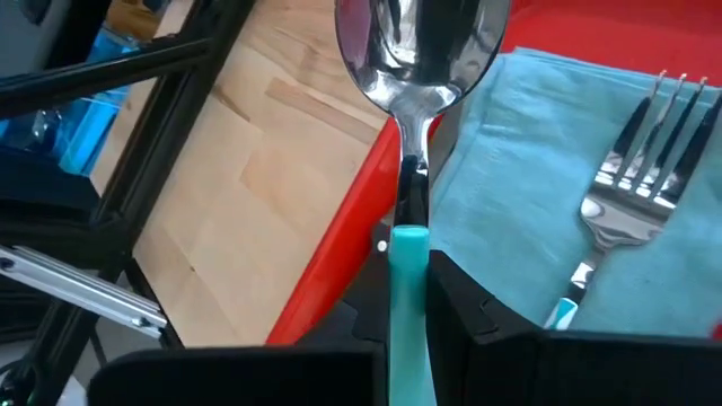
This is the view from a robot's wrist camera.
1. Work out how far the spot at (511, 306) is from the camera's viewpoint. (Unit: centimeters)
15.6 cm or so.
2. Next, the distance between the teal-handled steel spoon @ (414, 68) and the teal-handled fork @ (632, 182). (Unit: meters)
Straight line: 0.100 m.
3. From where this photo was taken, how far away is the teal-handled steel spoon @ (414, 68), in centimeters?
The camera is 10.8 cm from the teal-handled steel spoon @ (414, 68).
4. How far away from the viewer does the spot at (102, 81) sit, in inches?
11.6 in from the camera.
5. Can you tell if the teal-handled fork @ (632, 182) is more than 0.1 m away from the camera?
yes
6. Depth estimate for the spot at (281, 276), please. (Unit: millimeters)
It's 251 mm away.
